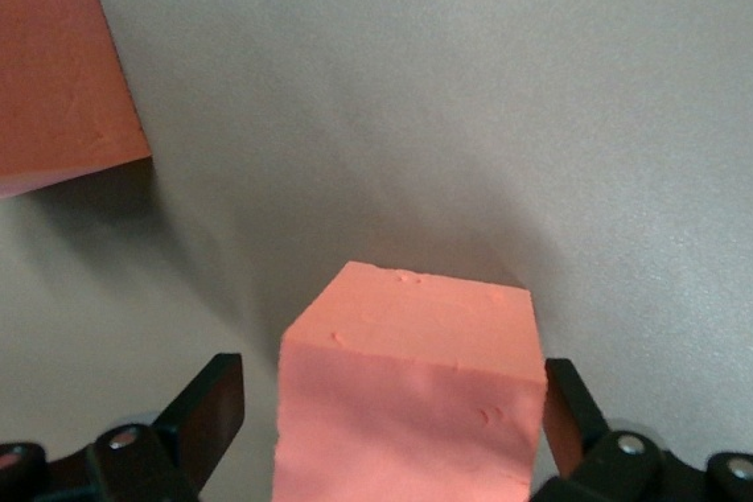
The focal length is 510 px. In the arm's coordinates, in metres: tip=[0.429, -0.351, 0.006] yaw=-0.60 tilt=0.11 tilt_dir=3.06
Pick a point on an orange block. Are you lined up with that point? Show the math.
Orange block: pixel (69, 119)
Going straight down, the gripper lands at: (394, 384)
Gap right in the picture ≈ -0.089 m
Gap up in the picture ≈ 0.086 m
Picture right, in the arm's axes = (cos(yaw), sin(yaw)) = (cos(-0.60), sin(-0.60)) = (0.825, -0.565)
Picture up, in the arm's axes = (-sin(yaw), cos(yaw)) = (0.565, 0.825)
Move = gap right · picture right + gap up · picture up = -0.089 · (0.825, -0.565) + 0.086 · (0.565, 0.825) = (-0.025, 0.121) m
Target = tip + move = (0.429, -0.351) + (-0.025, 0.121) = (0.404, -0.230) m
Length of the move = √((-0.025)² + 0.121²) = 0.124 m
Lined up (within 0.02 m)? 0.124 ≥ 0.02, so no
